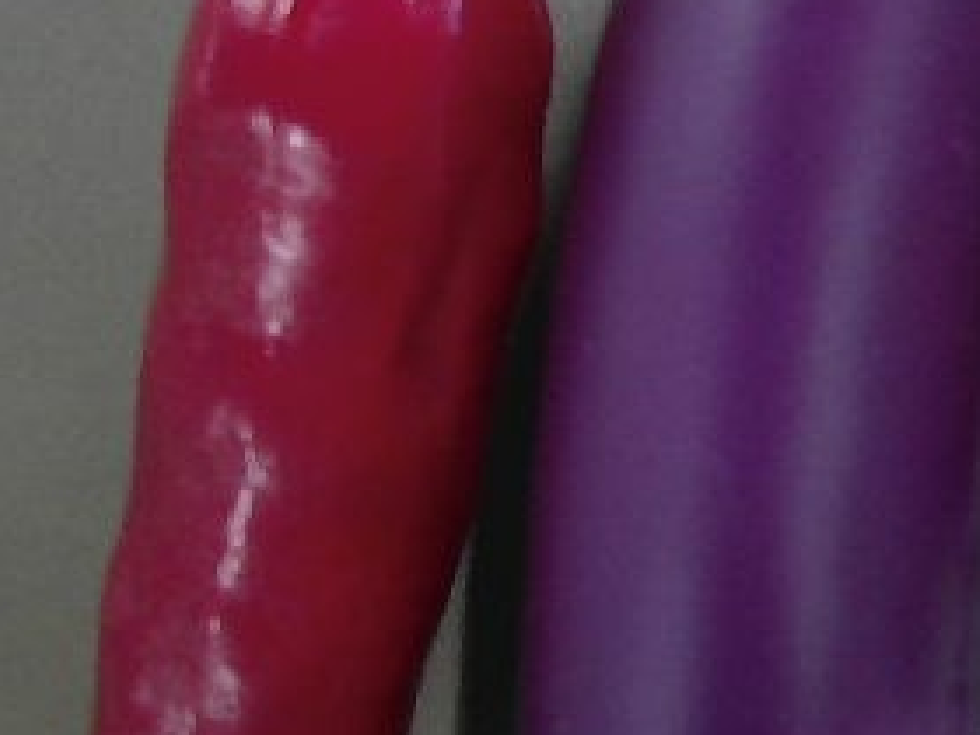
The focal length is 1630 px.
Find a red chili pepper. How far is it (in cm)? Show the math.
Location: (355, 131)
Endpoints: (137, 409), (473, 478)
Apparent size = sqrt((473 - 137)^2 + (478 - 409)^2) = 343 px
Physical size: about 3.1 cm
Distance from the camera = focal length * physical size / apparent size = 1630 * 3.1 / 343 = 14.7 cm
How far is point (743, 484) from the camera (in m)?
0.131
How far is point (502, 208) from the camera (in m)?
0.146
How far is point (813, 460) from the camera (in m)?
0.131
